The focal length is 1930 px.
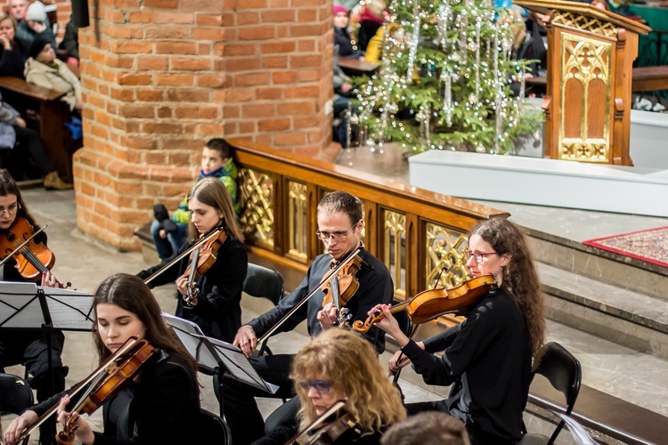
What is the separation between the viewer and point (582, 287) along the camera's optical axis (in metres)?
10.7

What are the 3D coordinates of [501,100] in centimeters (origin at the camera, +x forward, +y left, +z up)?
(1419, -123, 90)

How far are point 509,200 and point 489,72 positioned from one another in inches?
69.8

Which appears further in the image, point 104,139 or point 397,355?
point 104,139

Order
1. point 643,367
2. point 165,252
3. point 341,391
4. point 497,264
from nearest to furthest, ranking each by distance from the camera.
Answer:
1. point 341,391
2. point 497,264
3. point 643,367
4. point 165,252

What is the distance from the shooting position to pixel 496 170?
12.7 m

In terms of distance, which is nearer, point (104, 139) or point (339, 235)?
point (339, 235)

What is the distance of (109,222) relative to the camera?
14125mm

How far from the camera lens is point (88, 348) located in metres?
11.0

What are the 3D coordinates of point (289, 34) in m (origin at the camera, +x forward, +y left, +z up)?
(13.26, 0.31, 1.30)

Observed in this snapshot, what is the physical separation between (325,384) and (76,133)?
11.2 m

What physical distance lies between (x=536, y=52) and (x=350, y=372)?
1320 centimetres

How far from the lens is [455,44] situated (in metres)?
14.3

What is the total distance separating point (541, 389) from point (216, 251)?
164 cm

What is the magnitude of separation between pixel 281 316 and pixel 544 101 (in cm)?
526

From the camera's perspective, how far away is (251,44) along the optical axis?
43.0ft

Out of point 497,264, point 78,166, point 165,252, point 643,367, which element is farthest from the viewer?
point 78,166

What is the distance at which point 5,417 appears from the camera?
9.43 m

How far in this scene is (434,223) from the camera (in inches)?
395

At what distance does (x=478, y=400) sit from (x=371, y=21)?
46.3 ft

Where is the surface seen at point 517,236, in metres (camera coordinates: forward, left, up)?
(7.17, -0.68, -0.05)

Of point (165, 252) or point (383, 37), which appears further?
point (383, 37)

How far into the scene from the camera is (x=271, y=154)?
12.0 m
